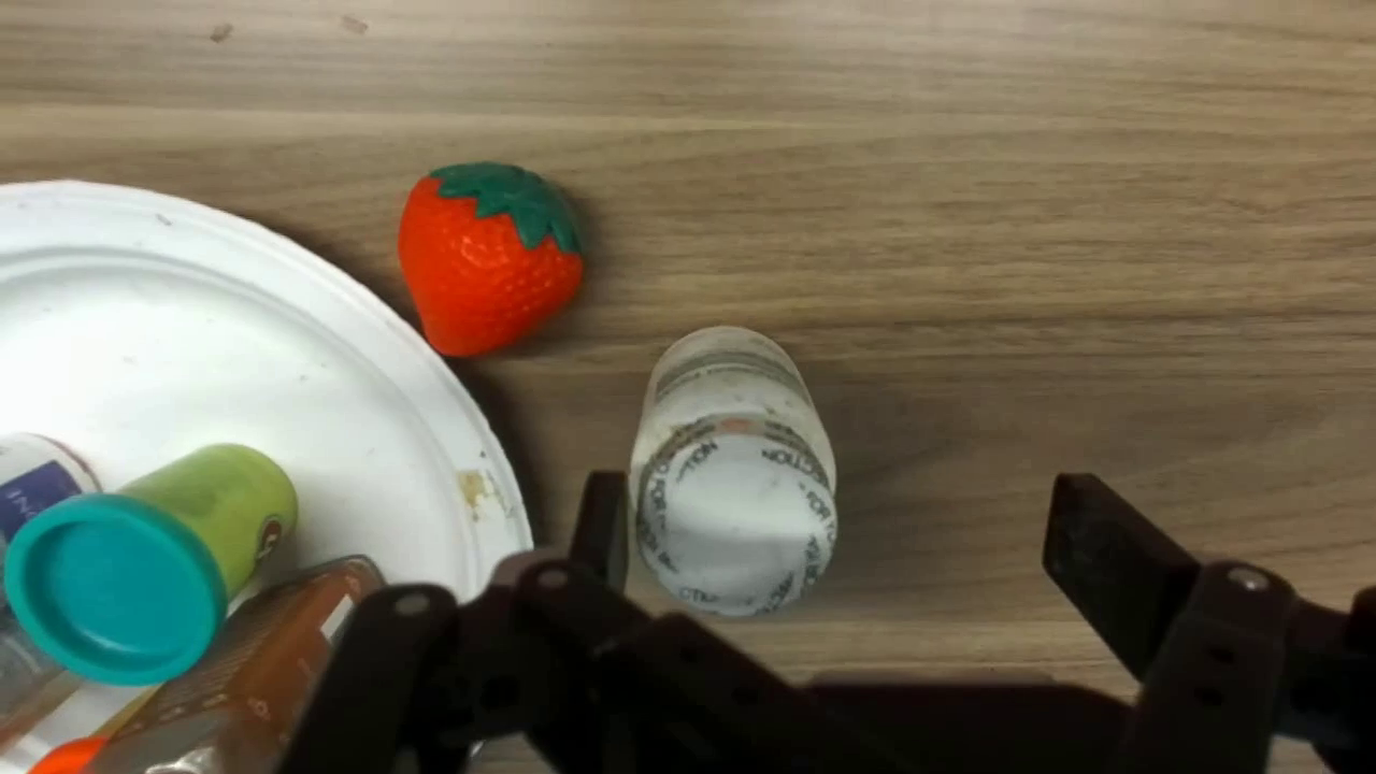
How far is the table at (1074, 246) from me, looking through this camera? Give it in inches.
about 8.7in
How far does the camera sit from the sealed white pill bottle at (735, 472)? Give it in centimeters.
about 15.1cm
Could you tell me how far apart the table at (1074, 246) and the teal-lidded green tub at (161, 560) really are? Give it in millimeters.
about 250mm
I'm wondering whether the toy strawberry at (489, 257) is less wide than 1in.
no
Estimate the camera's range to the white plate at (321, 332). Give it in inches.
about 8.4in
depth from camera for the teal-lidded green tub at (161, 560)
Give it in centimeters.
about 19.1cm
